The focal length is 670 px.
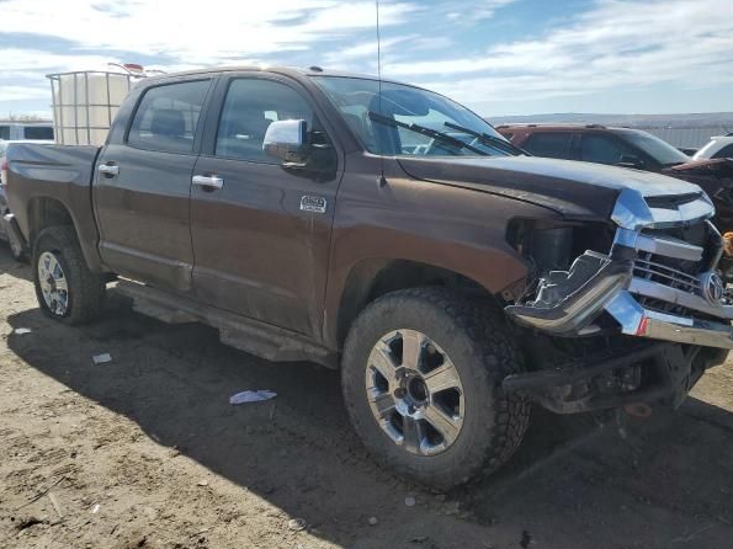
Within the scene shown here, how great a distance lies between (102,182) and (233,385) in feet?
5.92

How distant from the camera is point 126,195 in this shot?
183 inches

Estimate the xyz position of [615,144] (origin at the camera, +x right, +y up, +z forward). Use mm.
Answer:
(3215, 1679, 8542)

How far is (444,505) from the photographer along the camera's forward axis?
3.03 meters

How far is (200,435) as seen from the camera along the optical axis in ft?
12.2

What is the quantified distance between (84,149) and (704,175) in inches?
245

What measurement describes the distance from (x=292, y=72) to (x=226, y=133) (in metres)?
0.59

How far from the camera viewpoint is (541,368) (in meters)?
3.00

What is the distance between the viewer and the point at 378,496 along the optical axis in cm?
312

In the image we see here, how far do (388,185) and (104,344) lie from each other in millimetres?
3132

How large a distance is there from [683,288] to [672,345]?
0.38 m

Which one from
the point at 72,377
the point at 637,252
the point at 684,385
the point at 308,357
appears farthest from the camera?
the point at 72,377

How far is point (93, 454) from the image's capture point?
11.4 feet

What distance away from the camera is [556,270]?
8.85ft

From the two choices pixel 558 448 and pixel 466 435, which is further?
pixel 558 448

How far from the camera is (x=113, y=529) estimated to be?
285cm

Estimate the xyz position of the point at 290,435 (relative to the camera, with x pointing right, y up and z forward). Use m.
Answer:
(-0.43, -0.90, 3.73)

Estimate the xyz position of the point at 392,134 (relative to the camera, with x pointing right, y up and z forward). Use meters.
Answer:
(0.14, 0.76, 3.60)

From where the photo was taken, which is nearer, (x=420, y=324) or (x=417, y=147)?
(x=420, y=324)

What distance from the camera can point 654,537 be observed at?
282 centimetres

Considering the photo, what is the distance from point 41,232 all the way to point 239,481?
3.50m

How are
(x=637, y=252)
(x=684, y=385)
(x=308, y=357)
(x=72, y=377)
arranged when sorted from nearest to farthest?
(x=637, y=252) → (x=684, y=385) → (x=308, y=357) → (x=72, y=377)
